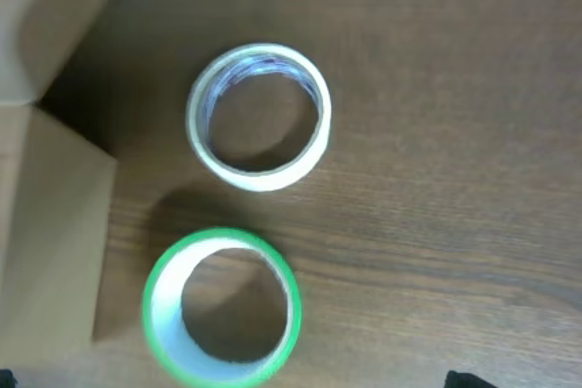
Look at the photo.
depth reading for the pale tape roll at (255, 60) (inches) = 11.6
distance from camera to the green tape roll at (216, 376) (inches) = 10.0
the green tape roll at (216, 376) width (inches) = 3.5
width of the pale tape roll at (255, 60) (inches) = 3.6
